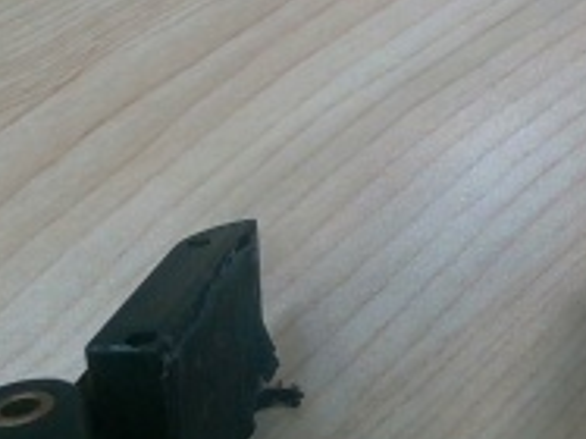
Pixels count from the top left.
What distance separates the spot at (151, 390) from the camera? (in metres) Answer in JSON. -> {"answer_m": 0.065}
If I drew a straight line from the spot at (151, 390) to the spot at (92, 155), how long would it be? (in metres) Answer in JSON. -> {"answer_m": 0.077}
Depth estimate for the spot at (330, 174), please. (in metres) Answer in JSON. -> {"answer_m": 0.125}
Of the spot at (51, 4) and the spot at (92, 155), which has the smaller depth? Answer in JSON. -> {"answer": "spot at (92, 155)"}
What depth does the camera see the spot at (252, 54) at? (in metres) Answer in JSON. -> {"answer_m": 0.142}
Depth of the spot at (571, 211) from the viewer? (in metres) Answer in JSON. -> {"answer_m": 0.114}
